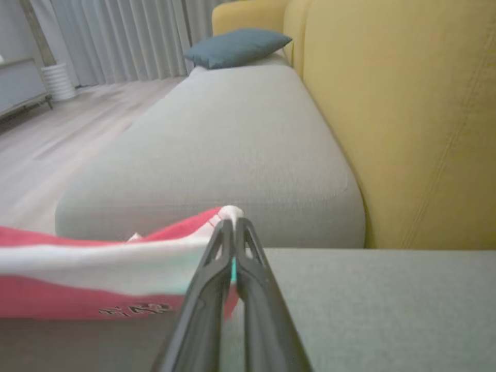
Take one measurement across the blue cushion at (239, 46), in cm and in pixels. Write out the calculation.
Real size ≈ 50.9 cm
Endpoints: (192, 61), (283, 34)
Apparent size = sqrt((283 - 192)^2 + (61 - 34)^2) = 95 px
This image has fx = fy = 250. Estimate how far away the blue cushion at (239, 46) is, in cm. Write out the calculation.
Depth = focal length * real size / apparent size = 250 * 50.9 / 95 = 133.9 cm
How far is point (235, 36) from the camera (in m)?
1.40
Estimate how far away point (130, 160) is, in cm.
49.3
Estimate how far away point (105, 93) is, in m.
2.95
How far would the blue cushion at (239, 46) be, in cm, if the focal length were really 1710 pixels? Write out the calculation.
Depth = focal length * real size / apparent size = 1710 * 50.9 / 95 = 916.2 cm
